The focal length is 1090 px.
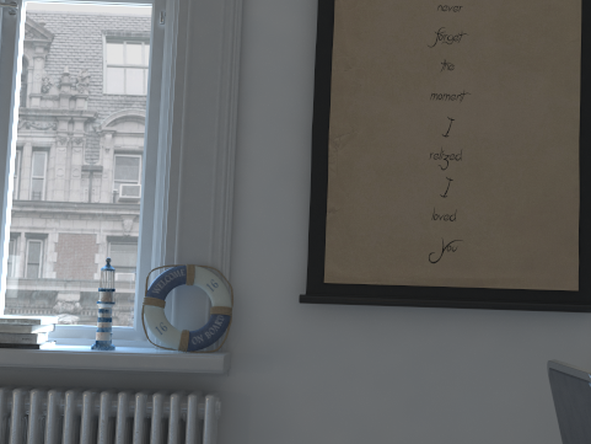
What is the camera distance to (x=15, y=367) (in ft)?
9.50

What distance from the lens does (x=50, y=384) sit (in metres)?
2.92

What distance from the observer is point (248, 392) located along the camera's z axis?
2902mm

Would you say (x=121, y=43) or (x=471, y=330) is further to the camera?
(x=121, y=43)

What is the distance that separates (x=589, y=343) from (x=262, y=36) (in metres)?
1.21

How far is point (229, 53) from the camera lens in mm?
2942

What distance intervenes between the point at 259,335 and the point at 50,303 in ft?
1.97

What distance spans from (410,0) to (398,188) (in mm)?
512

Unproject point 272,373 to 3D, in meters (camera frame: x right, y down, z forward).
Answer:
(-0.06, 0.40, 2.90)

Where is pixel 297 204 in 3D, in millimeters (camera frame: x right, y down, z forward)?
(8, -47, 2932)

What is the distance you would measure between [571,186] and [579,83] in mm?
281

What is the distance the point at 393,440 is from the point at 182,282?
0.69 m

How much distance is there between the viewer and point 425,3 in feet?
9.55

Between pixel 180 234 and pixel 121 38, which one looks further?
pixel 121 38

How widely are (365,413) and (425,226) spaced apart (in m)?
0.52

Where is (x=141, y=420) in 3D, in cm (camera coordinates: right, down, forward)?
(-38, 49, 277)

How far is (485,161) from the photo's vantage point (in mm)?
2879

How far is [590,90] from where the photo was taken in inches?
113

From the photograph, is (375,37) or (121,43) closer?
(375,37)

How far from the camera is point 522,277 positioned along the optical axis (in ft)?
9.38

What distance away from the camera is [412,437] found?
2.88 m
